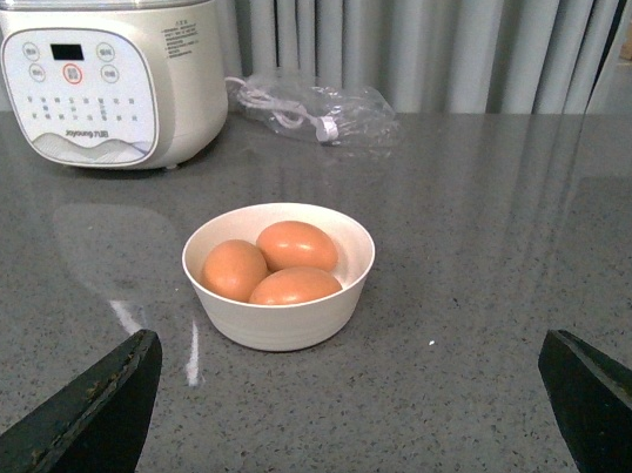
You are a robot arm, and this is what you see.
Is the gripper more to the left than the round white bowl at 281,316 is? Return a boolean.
false
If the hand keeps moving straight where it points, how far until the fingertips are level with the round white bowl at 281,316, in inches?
About 4.7 in along the axis.
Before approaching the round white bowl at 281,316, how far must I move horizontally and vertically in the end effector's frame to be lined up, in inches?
You'd move 0.8 in left and 3.6 in down.
